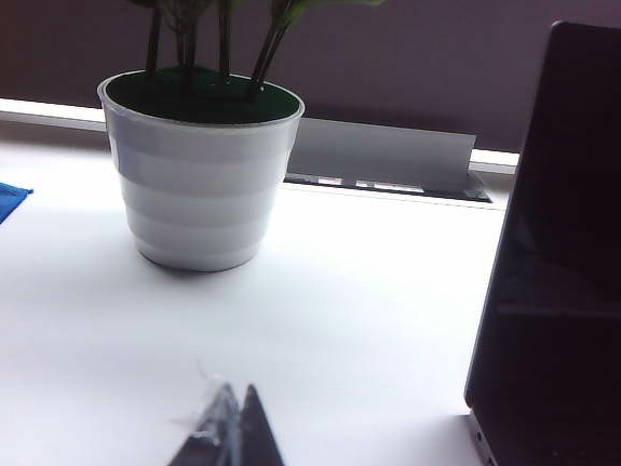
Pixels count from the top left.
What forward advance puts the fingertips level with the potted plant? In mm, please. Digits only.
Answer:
249
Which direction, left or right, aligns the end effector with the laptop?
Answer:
right
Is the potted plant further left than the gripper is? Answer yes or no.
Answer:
Yes
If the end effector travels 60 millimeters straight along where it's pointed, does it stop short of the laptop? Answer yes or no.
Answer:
Yes
